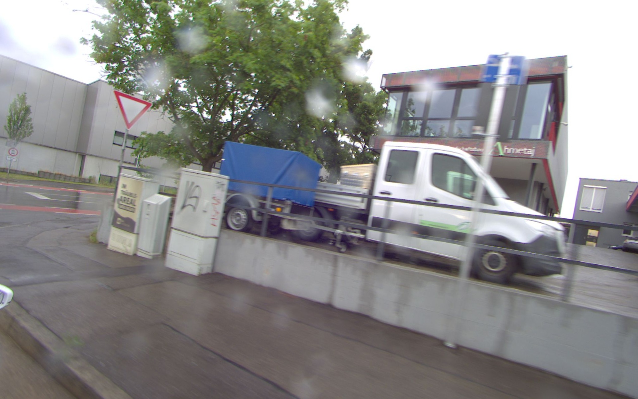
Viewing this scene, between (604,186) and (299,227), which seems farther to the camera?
(604,186)

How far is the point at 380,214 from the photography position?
6.42 m

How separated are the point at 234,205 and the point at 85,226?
6.69 meters

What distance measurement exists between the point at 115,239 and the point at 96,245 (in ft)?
3.36

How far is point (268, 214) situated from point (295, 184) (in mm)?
901

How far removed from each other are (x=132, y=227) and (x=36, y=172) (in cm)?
3935

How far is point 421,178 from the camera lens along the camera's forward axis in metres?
6.12

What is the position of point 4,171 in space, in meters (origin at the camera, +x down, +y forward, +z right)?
(-3.14, 29.01, -27.93)

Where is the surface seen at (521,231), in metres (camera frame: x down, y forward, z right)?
(0.36, 5.27, 3.22)

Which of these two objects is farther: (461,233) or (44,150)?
(44,150)

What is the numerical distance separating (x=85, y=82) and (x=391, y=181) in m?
6.59

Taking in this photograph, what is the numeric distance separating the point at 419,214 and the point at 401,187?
599mm

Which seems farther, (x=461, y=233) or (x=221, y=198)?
(x=461, y=233)

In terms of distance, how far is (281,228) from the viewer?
701 cm

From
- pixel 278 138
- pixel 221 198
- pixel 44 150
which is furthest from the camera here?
pixel 44 150

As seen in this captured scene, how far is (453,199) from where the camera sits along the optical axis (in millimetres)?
5813

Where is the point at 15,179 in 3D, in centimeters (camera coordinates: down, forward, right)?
(-207, 2424, -2257)

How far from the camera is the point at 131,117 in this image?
24.3ft

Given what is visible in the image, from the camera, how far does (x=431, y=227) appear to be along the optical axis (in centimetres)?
596

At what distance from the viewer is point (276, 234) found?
23.1 feet

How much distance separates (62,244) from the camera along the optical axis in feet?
21.3

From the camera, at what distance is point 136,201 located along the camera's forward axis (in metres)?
5.96

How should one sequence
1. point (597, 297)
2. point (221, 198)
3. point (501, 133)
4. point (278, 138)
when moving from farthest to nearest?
point (278, 138)
point (597, 297)
point (221, 198)
point (501, 133)
